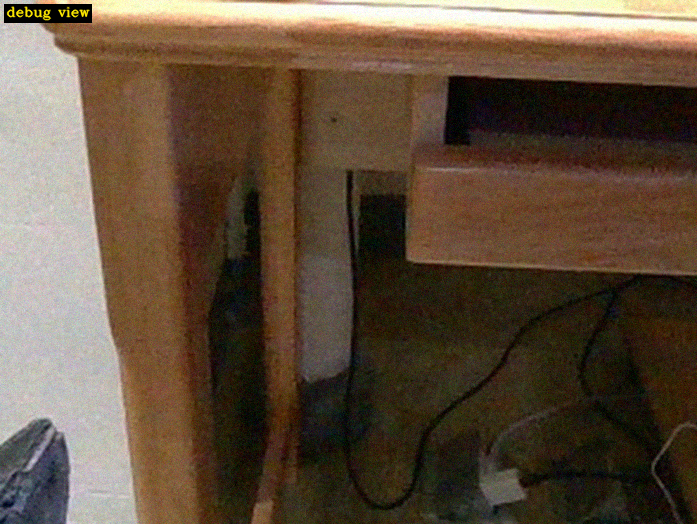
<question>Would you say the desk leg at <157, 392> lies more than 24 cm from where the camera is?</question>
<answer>yes</answer>
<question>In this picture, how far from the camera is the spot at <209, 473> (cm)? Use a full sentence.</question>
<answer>From where the picture was taken, the spot at <209, 473> is about 52 cm away.</answer>
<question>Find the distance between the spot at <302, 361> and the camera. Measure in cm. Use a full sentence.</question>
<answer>The spot at <302, 361> has a depth from the camera of 109 cm.</answer>
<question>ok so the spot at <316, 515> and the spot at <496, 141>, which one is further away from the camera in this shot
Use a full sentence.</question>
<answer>Between the spot at <316, 515> and the spot at <496, 141>, the greater distance from the camera belongs to the spot at <316, 515>.</answer>
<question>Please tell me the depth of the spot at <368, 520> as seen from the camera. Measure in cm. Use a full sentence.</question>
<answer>Looking through the camera, the spot at <368, 520> is about 107 cm away.</answer>
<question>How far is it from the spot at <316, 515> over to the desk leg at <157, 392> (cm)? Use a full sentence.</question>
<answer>The desk leg at <157, 392> lies at a distance from the spot at <316, 515> of about 66 cm.</answer>
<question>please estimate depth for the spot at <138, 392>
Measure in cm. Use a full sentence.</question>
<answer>The range from the camera to the spot at <138, 392> is 46 cm.</answer>
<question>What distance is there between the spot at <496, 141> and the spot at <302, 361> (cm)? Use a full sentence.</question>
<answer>The straight-line distance between the spot at <496, 141> and the spot at <302, 361> is 74 cm.</answer>
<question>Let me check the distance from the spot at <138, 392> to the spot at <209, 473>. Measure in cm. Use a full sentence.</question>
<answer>The actual distance between the spot at <138, 392> and the spot at <209, 473> is close to 9 cm.</answer>
